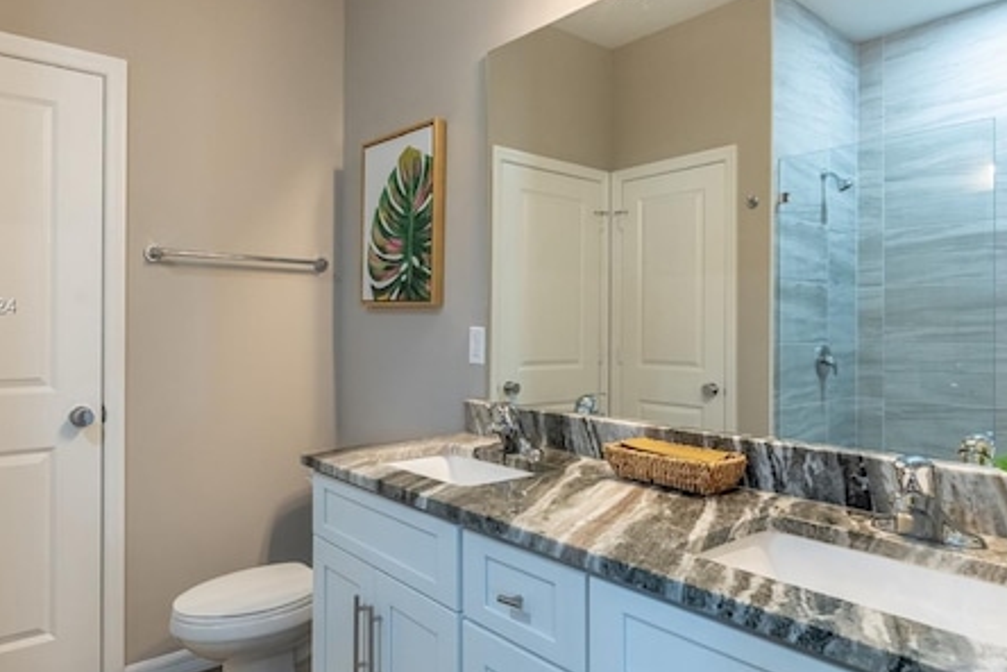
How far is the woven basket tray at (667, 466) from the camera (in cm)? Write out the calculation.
Opposite edges: (604, 454), (745, 477)
True size ≈ 29.5 cm
Size in pixels = √((745 − 604)² + (477 − 454)²) = 143 px
Focal length ≈ 680 px
Distance from the camera = focal length × true size / size in pixels = 680 × 29.5 / 143 = 140.3 cm
